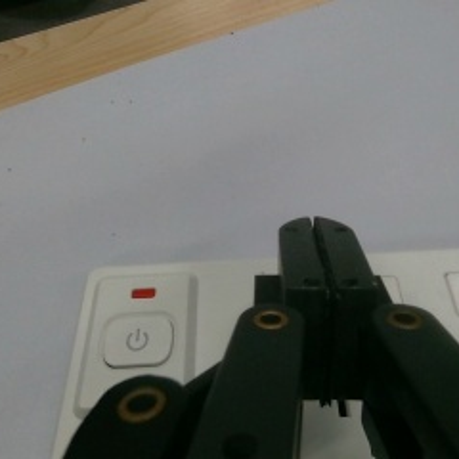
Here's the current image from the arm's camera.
Prompt: Which side should I shove the red-marked switch from, right or left, so it slides out of the frame across the closer side edge? Return JSON.
Response: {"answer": "right"}

Prompt: Suppose two copies of the power button at (x=138, y=335) slid sideways at the same speed in opposite directions. Which way, right or left, is the one that exits the photo last going? Return JSON.
Response: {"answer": "right"}

